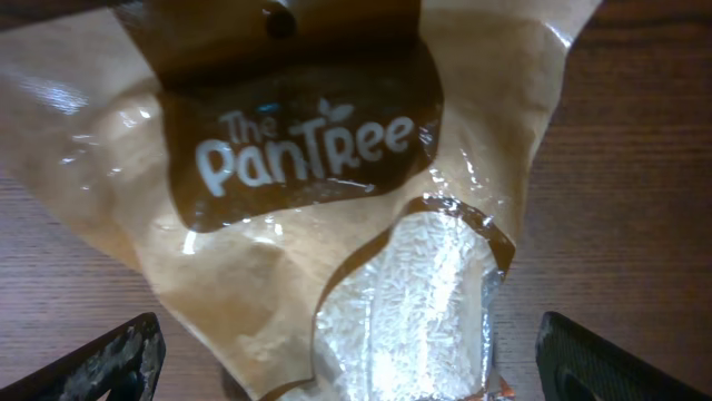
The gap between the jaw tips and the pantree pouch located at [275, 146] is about 5.2 cm.
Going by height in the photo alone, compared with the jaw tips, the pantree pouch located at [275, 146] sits higher.
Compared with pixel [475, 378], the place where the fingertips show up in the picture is higher.
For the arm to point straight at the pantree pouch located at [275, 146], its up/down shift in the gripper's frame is 4.7 cm up.
